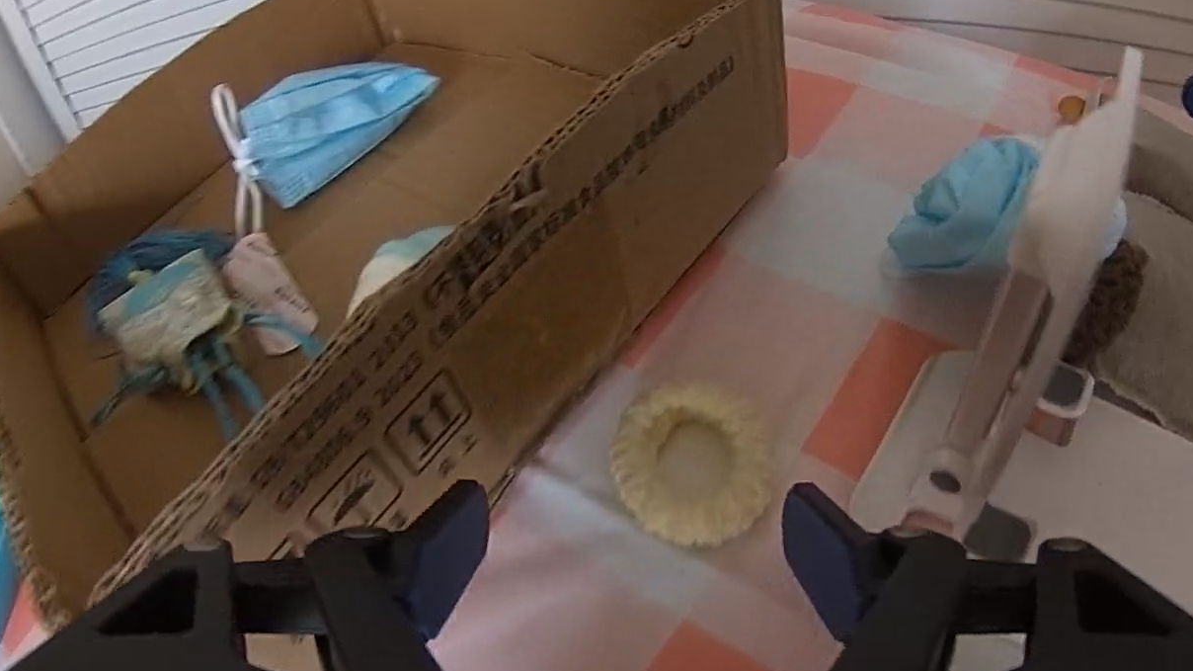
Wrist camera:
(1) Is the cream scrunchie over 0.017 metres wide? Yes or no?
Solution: Yes.
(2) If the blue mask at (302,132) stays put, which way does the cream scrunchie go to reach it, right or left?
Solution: Left.
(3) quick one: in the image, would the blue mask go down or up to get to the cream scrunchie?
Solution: Down.
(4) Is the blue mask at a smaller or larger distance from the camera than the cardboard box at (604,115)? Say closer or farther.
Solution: Farther.
